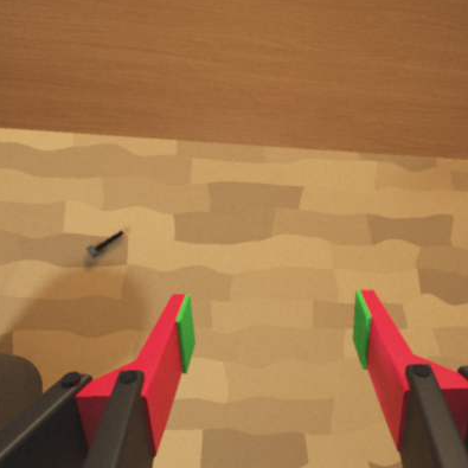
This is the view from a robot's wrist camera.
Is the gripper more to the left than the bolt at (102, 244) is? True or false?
false
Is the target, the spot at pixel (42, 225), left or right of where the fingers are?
left
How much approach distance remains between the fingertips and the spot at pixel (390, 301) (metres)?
~0.215 m
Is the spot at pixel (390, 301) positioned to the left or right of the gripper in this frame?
right
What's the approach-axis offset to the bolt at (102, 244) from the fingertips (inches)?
~7.9 in
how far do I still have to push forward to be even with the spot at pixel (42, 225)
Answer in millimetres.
~209 mm
